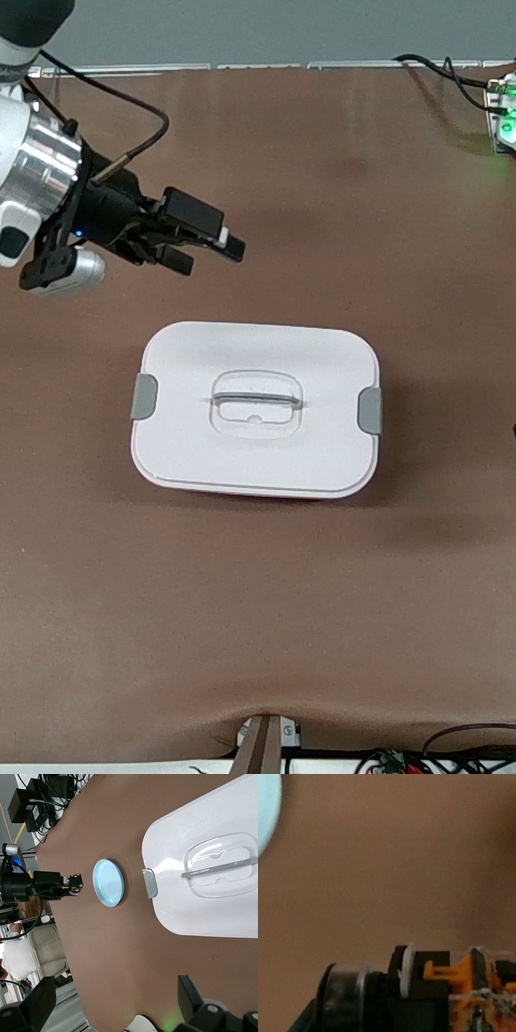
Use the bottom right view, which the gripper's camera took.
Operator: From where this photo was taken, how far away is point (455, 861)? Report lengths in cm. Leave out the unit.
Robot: 37.6
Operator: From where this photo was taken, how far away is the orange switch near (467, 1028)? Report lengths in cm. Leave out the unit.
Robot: 13.0
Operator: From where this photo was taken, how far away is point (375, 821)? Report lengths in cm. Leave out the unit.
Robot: 34.7
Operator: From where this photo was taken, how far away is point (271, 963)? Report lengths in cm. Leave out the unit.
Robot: 39.9
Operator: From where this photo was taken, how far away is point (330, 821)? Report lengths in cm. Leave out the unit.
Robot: 34.1
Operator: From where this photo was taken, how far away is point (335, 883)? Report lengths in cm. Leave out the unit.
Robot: 36.9
